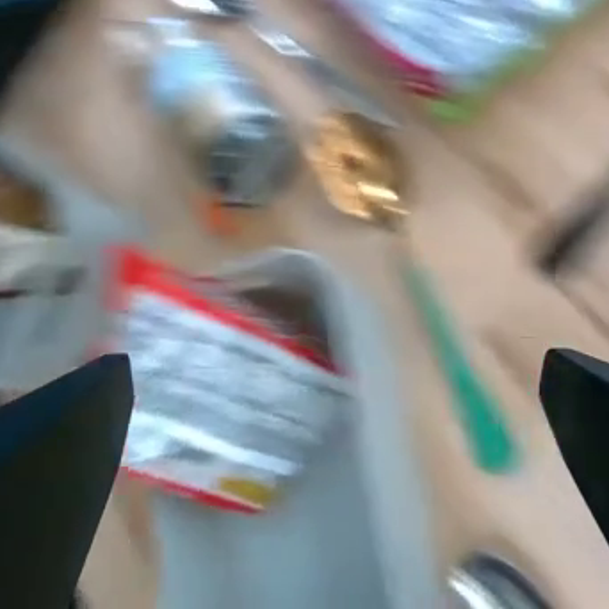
Prompt: From the viewpoint of someone facing the lens, which side is the green handle on when compared to the red ramen packet seen at column 241, row 394, right or left?
Response: Left

Prompt: If someone at the camera is told to take the leftmost of the two, which do they pick, the red ramen packet seen at column 241, row 394 or the green handle?
Response: The red ramen packet

